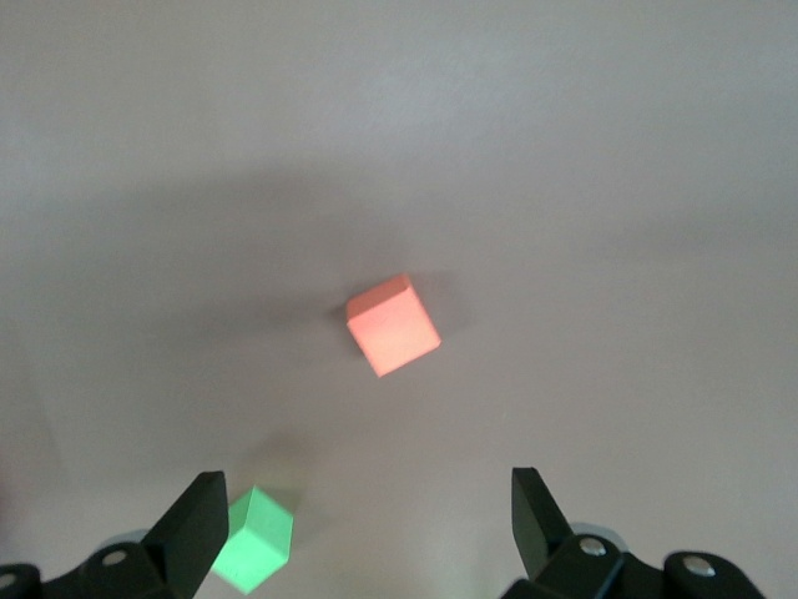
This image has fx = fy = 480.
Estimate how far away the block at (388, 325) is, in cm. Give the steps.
True size ≈ 6.4 cm
Opposite edges: (357, 342), (422, 308)
Size in the image = sqrt((422 - 357)^2 + (342 - 308)^2) = 73 px
Depth = focal length * true size / size in the image = 480 * 6.4 / 73 = 42.1 cm
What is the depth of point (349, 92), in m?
0.41
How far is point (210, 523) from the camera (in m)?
0.14
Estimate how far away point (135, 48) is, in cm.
38.2
